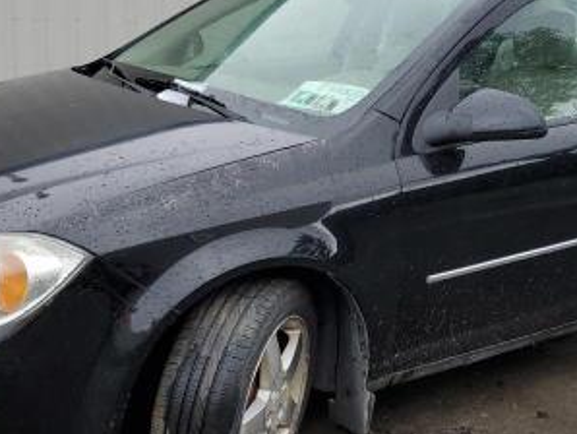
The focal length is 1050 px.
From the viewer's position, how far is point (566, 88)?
3684mm

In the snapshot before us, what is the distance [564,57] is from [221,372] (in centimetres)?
182

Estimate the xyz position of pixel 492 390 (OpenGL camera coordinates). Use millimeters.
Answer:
(776, -659, -3947)

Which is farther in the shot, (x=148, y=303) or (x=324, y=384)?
(x=324, y=384)

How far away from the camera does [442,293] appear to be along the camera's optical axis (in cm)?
326

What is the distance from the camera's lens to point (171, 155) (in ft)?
9.38

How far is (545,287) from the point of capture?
11.8 feet

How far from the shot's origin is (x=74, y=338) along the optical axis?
2.52m

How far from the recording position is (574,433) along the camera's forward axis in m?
3.65

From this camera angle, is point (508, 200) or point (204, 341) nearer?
point (204, 341)

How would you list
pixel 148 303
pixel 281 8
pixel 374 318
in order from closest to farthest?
pixel 148 303 < pixel 374 318 < pixel 281 8

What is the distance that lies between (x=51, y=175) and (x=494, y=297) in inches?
60.0

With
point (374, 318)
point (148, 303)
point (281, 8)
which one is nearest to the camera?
point (148, 303)

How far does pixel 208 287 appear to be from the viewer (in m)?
2.68

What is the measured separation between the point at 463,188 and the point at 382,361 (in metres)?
0.59

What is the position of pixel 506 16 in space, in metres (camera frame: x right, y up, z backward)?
(0.73, 0.67, -3.48)

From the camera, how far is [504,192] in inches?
132

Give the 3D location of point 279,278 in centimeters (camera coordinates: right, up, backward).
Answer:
(-2, -17, -290)

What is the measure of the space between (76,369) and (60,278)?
0.75 feet

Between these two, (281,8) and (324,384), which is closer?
(324,384)

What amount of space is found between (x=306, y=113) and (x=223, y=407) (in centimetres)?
97

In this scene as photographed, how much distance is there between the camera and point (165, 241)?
2626 millimetres

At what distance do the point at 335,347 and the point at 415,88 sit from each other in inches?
32.6
